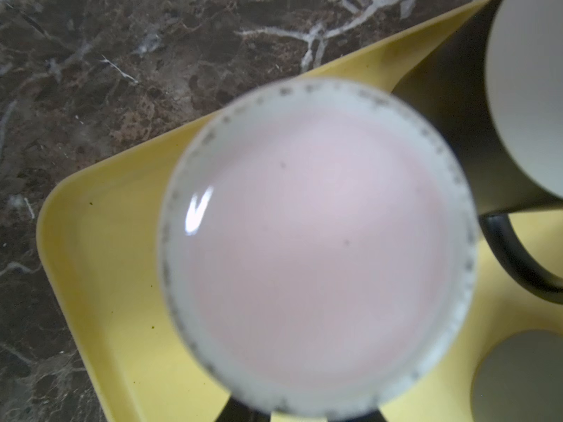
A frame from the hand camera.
range to point <453, 121>	3.2 inches
point <449, 60> distance from lens	3.3 inches
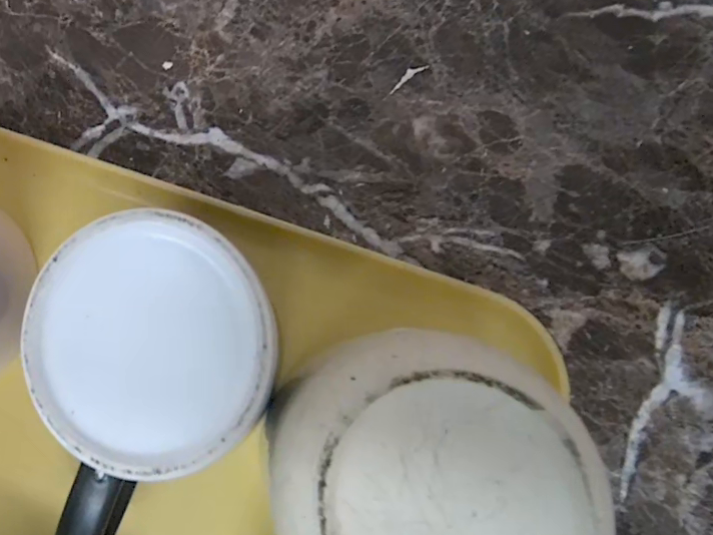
range to point <227, 405>	6.8 inches
point <217, 146> distance from lens	11.4 inches
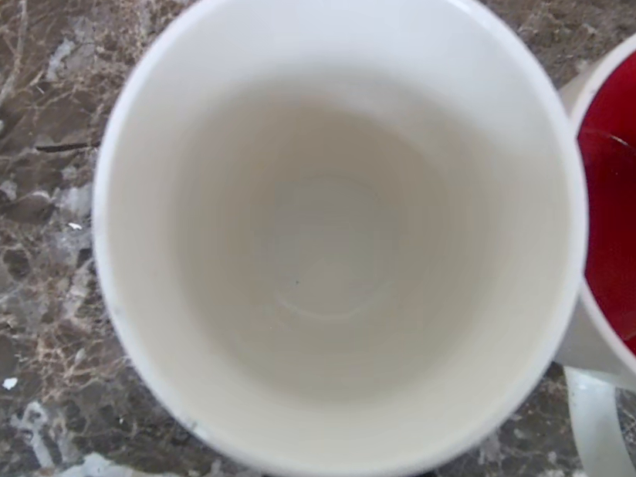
range to point <167, 132>	3.6 inches
point <12, 440> distance from lens	7.2 inches
